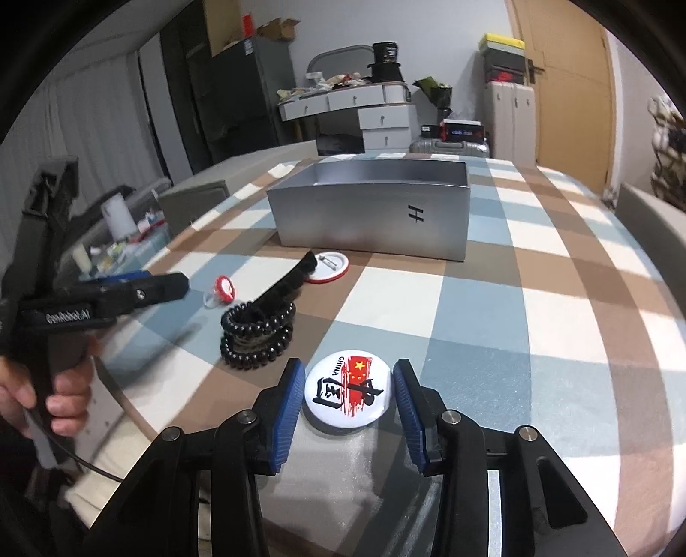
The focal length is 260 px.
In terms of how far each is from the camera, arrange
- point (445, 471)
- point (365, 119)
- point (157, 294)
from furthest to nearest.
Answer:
1. point (365, 119)
2. point (157, 294)
3. point (445, 471)

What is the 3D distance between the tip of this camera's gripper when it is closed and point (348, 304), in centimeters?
6.4

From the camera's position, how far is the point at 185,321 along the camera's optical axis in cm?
19.9

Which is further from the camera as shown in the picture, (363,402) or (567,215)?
(567,215)

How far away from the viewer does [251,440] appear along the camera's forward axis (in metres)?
0.07

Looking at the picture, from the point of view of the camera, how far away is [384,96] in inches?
52.17

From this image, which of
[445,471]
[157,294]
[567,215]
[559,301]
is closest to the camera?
[445,471]

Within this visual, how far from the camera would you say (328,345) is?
15.9 centimetres

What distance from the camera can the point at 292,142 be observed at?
74.41 inches

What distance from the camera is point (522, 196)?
302mm

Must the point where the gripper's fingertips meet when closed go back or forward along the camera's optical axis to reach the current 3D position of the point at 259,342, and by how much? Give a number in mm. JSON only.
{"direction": "forward", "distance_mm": 30}

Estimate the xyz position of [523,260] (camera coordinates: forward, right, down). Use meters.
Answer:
(0.194, 0.151, -0.033)

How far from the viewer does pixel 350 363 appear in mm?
125

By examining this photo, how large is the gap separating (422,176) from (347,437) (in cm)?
25.5

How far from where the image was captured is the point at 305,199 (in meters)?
0.22

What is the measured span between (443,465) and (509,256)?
198 mm

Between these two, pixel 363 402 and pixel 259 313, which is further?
pixel 259 313

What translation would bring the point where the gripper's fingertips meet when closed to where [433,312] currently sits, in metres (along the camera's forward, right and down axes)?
(0.037, 0.053, -0.026)

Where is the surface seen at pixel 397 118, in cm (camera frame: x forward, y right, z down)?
(141.0, 30.8, -116.5)

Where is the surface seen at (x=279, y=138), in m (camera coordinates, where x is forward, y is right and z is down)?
(1.777, -0.560, -1.265)

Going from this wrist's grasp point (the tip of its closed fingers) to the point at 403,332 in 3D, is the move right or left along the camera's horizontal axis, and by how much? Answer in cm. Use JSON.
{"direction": "right", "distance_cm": 3.2}

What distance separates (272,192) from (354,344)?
16.4 centimetres

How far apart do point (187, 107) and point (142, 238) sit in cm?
216.5

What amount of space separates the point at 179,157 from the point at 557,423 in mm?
3390

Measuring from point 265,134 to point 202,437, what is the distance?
88.66 inches

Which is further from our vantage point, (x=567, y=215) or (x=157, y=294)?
(x=567, y=215)

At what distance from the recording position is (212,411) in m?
0.13
